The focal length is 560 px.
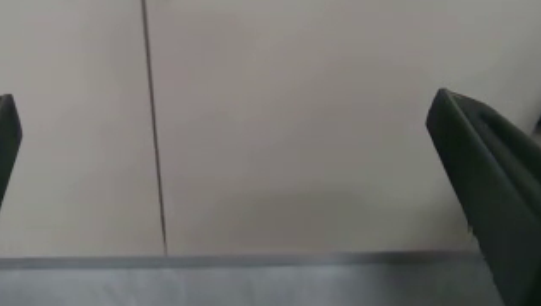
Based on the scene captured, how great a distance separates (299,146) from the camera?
0.601m

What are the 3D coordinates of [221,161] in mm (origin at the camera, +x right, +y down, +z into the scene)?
(-56, 9, 601)

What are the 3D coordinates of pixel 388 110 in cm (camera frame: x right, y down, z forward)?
(11.4, -4.4, 57.8)

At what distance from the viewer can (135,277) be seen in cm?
81.5

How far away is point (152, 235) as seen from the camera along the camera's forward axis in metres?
0.683

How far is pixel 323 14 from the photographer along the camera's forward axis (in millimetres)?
483

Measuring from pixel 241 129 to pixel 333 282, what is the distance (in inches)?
14.74

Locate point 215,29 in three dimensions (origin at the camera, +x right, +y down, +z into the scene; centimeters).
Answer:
(-4.9, -10.7, 47.7)

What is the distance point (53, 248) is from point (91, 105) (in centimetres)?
25.7

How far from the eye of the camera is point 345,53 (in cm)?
51.7

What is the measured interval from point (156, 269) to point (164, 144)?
1.063 feet

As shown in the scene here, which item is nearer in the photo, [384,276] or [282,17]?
[282,17]

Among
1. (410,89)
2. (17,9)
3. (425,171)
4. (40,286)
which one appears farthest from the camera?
(40,286)

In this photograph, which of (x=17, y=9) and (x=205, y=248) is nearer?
(x=17, y=9)

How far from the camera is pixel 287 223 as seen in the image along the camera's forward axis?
0.701 m

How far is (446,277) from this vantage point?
2.873 ft

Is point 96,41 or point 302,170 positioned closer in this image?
point 96,41

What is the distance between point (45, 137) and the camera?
54.1 centimetres

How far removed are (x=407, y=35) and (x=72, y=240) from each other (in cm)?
45.8

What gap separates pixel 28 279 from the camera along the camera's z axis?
791 mm

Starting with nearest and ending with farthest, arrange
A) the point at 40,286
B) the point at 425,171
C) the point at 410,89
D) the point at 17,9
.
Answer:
the point at 17,9 → the point at 410,89 → the point at 425,171 → the point at 40,286

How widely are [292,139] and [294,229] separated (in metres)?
0.164

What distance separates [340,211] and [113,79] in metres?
0.331
